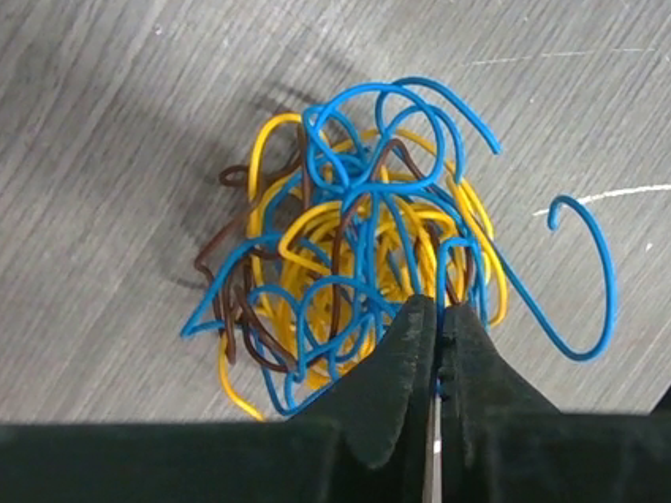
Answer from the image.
**Question:** Let me know whether pixel (428, 147) is farther from the camera than 10 centimeters. Reply YES or NO.
**Answer:** YES.

**Question:** Pixel (629, 81) from pixel (310, 21), distance?
**Answer:** Approximately 11.4 centimeters.

**Question:** What's the distance to pixel (629, 81) from the camera position?
**Answer:** Approximately 22.2 centimeters.

**Question:** Of the two, pixel (310, 21) and pixel (320, 405), which one is farther back?
**Answer:** Pixel (310, 21).

**Question:** Quick check: how far is pixel (428, 147) from pixel (41, 351)?
**Answer:** Approximately 12.0 centimeters.

**Question:** How far back from the lens is pixel (352, 431)?
**Answer:** Approximately 8.0 centimeters.

**Question:** Quick one: depth of pixel (41, 351)?
**Answer:** Approximately 19.7 centimeters.

